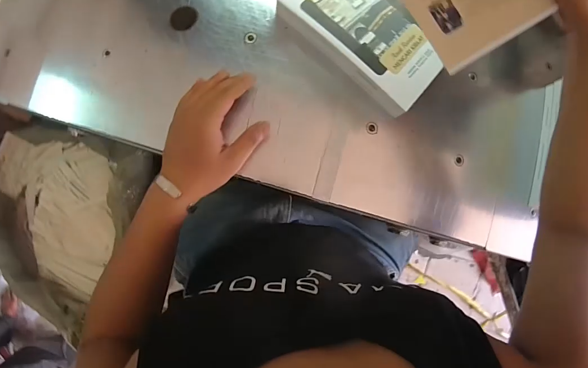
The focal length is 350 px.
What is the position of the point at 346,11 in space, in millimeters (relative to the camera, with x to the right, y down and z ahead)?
(66, -220, 402)

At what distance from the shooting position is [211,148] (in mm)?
376

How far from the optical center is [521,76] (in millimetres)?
582

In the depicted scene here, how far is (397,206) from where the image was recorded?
0.472 m

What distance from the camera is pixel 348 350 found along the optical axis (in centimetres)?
20.3

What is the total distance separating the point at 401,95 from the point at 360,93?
58mm

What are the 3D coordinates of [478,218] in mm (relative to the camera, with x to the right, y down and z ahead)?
(364, 69, 619)

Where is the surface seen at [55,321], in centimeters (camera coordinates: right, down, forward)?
(-47.7, 27.6, 53.7)

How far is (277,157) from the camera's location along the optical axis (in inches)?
17.31

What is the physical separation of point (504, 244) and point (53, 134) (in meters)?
0.918

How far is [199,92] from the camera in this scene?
0.396 meters

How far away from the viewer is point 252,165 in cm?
43.8

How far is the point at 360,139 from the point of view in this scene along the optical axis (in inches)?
17.52

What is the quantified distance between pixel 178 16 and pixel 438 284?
1.239m

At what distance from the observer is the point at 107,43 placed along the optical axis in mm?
570
